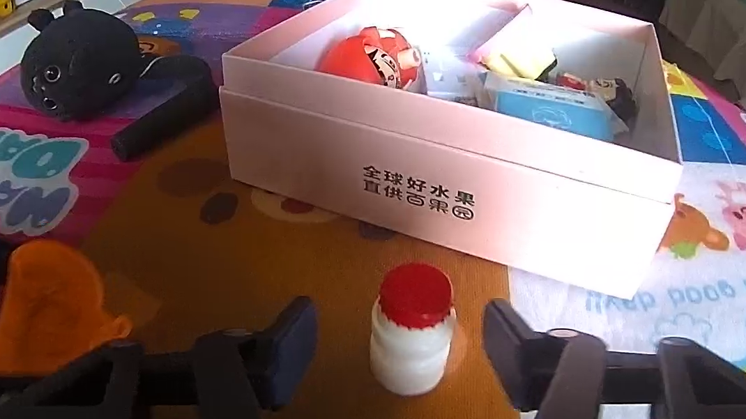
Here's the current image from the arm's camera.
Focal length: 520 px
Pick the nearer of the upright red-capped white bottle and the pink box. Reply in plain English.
When the upright red-capped white bottle and the pink box are compared by distance to the camera, the closer is the upright red-capped white bottle.
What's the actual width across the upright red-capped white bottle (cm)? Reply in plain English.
The real width of the upright red-capped white bottle is roughly 2.3 cm.
